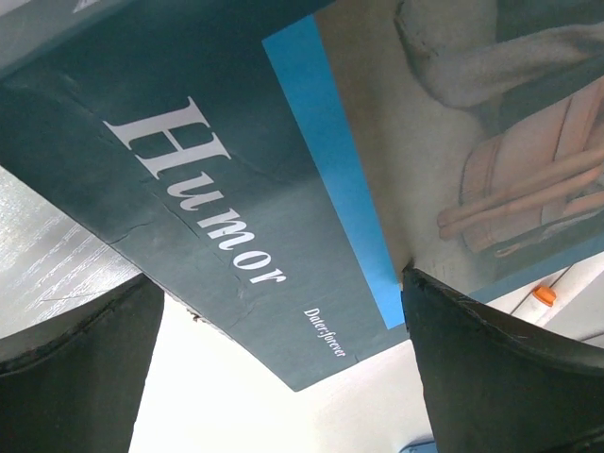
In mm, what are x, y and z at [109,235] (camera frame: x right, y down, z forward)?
(-46, 2, 95)

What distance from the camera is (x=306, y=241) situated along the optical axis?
0.118 meters

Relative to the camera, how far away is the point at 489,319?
0.315 ft

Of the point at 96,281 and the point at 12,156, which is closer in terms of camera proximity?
the point at 12,156

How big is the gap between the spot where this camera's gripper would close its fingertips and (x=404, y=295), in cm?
4.5

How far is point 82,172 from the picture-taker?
0.265 ft

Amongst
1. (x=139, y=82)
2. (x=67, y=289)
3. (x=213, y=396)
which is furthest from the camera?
(x=213, y=396)

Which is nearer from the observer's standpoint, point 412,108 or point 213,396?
point 412,108

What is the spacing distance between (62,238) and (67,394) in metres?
0.066

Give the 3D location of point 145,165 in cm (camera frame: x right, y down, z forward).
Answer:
(-3.3, -1.3, 8.4)

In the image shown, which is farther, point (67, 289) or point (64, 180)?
point (67, 289)

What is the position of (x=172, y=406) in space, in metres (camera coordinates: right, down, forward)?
(-0.071, 0.098, 0.217)

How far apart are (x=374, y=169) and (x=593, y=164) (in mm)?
87

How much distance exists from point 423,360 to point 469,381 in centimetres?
3.1

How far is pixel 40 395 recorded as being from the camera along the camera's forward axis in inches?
2.87

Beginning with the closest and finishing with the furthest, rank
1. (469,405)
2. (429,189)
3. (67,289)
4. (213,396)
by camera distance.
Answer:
(469,405) → (429,189) → (67,289) → (213,396)

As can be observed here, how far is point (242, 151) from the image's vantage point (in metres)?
0.088

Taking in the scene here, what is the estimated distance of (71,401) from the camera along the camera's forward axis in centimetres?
8.3

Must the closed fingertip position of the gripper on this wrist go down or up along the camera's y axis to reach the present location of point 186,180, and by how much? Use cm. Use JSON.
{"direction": "up", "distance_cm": 2.9}

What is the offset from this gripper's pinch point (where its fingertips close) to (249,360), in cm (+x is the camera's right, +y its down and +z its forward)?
(-2.0, 5.2, 6.3)

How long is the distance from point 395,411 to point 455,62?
0.294 m

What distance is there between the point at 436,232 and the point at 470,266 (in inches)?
1.43

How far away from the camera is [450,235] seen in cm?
14.1

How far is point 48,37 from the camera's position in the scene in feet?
0.214

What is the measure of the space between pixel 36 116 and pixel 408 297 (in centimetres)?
12.0

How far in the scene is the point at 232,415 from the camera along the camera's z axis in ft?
0.802

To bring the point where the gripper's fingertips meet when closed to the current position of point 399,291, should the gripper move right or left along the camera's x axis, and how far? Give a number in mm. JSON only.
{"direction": "right", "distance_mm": 45}
